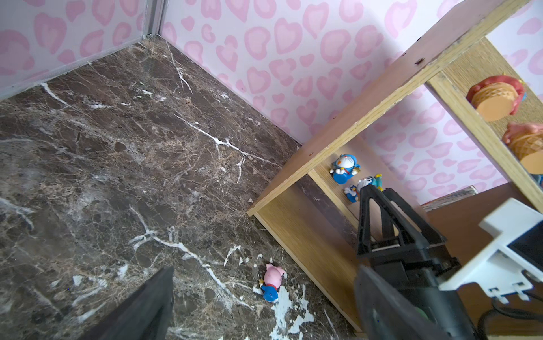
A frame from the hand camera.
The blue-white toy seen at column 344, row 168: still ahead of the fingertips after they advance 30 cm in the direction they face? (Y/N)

N

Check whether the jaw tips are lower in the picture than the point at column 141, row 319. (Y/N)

N.

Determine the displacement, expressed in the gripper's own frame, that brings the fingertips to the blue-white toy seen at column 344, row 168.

It's 114 mm right, 34 mm down and 182 mm forward in the gripper's frame.

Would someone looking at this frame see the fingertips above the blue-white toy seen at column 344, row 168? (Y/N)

N.

